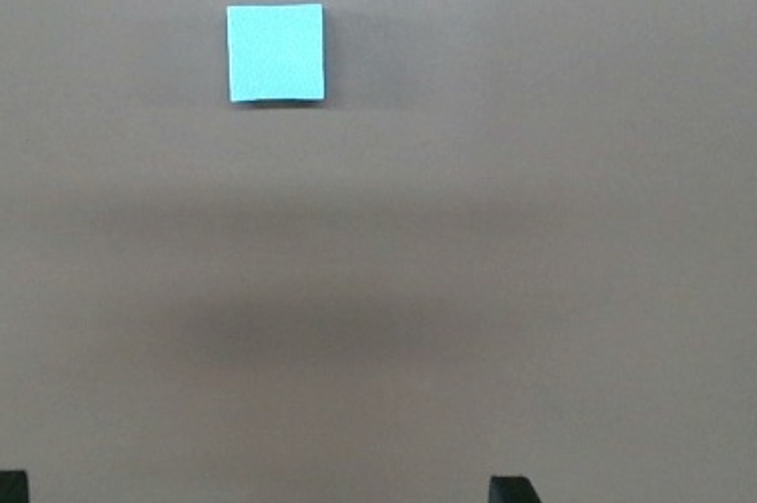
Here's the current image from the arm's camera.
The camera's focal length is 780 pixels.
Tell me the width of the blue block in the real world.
6 cm
